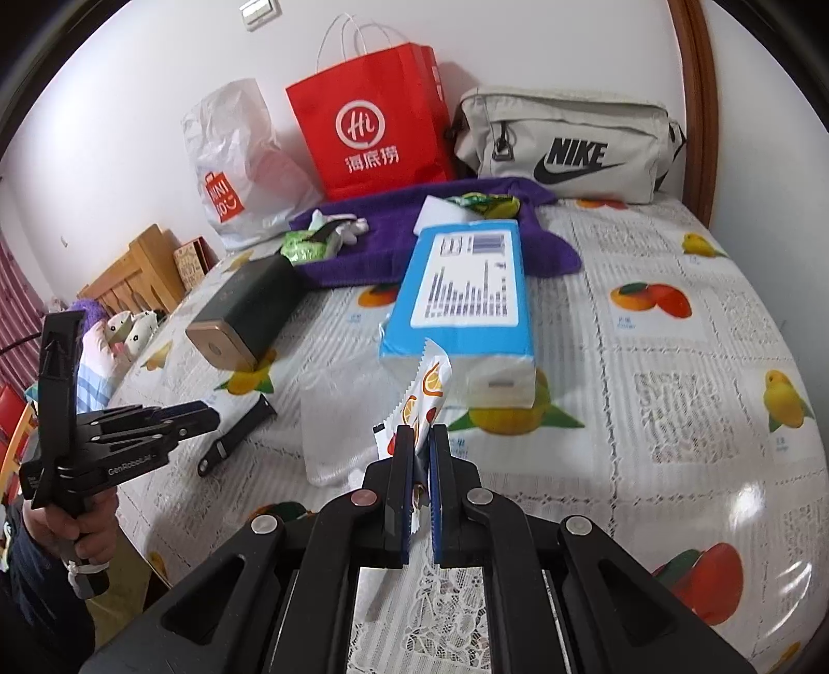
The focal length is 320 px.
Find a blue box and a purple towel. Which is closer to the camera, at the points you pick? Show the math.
Blue box: pixel (461, 296), depth ≈ 19.9 cm
Purple towel: pixel (381, 256), depth ≈ 31.1 cm
Comparison: 19.9 < 31.1
Answer: blue box
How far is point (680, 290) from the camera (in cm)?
23.4
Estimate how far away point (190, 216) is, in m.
0.72
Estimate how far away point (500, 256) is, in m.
0.22
